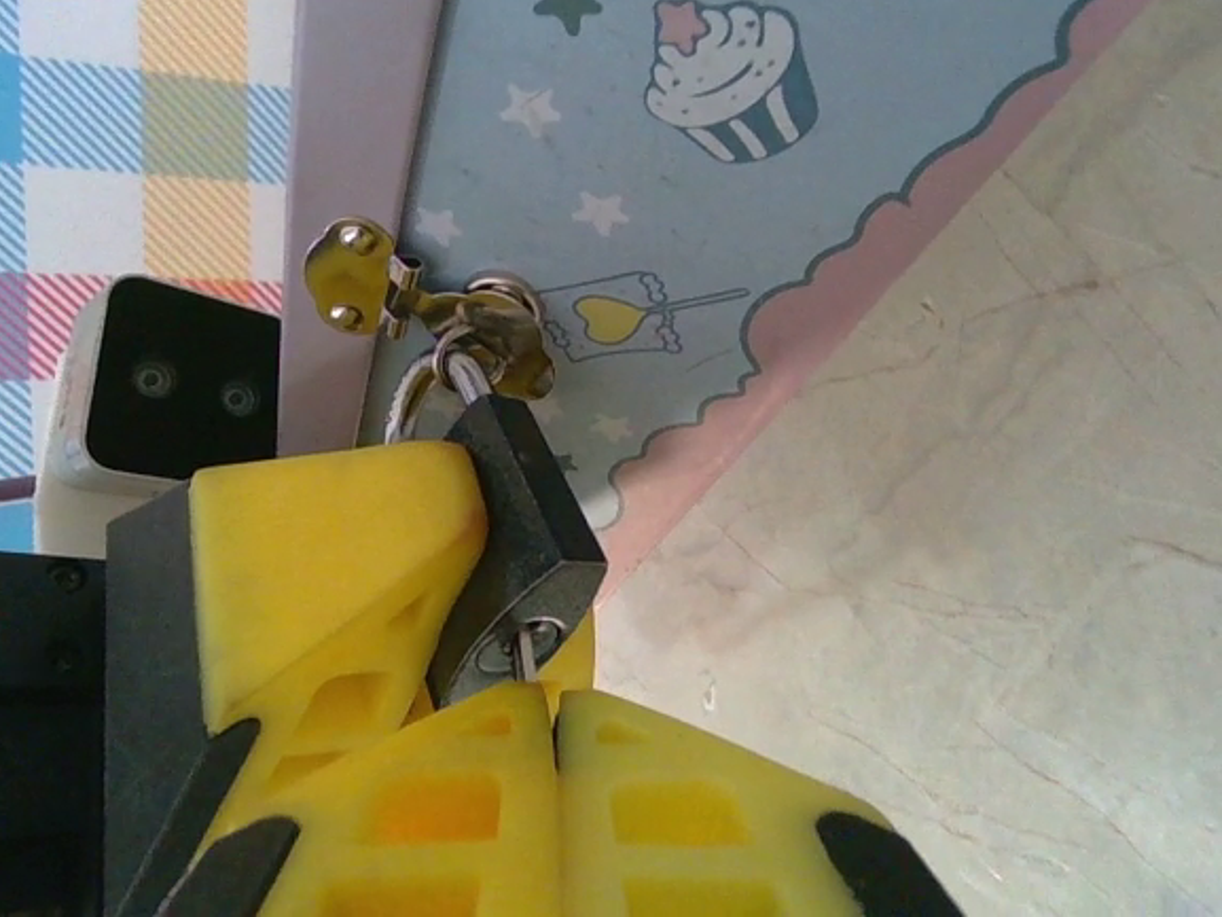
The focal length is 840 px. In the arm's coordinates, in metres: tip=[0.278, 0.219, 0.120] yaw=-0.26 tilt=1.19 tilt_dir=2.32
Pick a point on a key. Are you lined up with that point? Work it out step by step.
Key: at (524, 644)
Going straight down, the gripper lands at: (1144, 627)
Offset right in the picture ≈ -0.007 m
Offset up in the picture ≈ 0.007 m (measured parallel to the ground, though from here the point appears below the landing spot)
Picture right, in the arm's axes = (cos(yaw), sin(yaw)) = (cos(-0.26), sin(-0.26)) = (0.966, -0.257)
Picture up, in the arm's axes = (-sin(yaw), cos(yaw)) = (0.257, 0.966)
Move = offset right × picture right + offset up × picture up = -0.007 × (0.966, -0.257) + 0.007 × (0.257, 0.966) = (-0.005, 0.009) m
Target = tip + move = (0.278, 0.219) + (-0.005, 0.009) = (0.273, 0.228) m
Length of the move = √((-0.005)² + 0.009²) = 0.010 m
Lined up (within 0.02 m)? 0.010 < 0.02, so yes
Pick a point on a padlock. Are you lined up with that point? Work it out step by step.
Padlock: at (522, 530)
Going straight down, the gripper lands at: (1144, 627)
Offset right in the picture ≈ -0.004 m
Offset up in the picture ≈ 0.022 m
Picture right, in the arm's axes = (cos(yaw), sin(yaw)) = (cos(-0.26), sin(-0.26)) = (0.966, -0.257)
Picture up, in the arm's axes = (-sin(yaw), cos(yaw)) = (0.257, 0.966)
Move = offset right × picture right + offset up × picture up = -0.004 × (0.966, -0.257) + 0.022 × (0.257, 0.966) = (0.002, 0.022) m
Target = tip + move = (0.278, 0.219) + (0.002, 0.022) = (0.280, 0.241) m
Length of the move = √(0.002² + 0.022²) = 0.022 m
Lined up (within 0.02 m)? 0.022 ≥ 0.02, so no
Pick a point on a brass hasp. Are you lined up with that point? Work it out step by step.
Brass hasp: at (363, 274)
Going straight down, the gripper lands at: (1144, 627)
Offset right in the picture ≈ -0.027 m
Offset up in the picture ≈ 0.055 m
Picture right, in the arm's axes = (cos(yaw), sin(yaw)) = (cos(-0.26), sin(-0.26)) = (0.966, -0.257)
Picture up, in the arm's axes = (-sin(yaw), cos(yaw)) = (0.257, 0.966)
Move = offset right × picture right + offset up × picture up = -0.027 × (0.966, -0.257) + 0.055 × (0.257, 0.966) = (-0.012, 0.060) m
Target = tip + move = (0.278, 0.219) + (-0.012, 0.060) = (0.266, 0.279) m
Length of the move = √((-0.012)² + 0.060²) = 0.061 m
Lined up (within 0.02 m)? 0.061 ≥ 0.02, so no
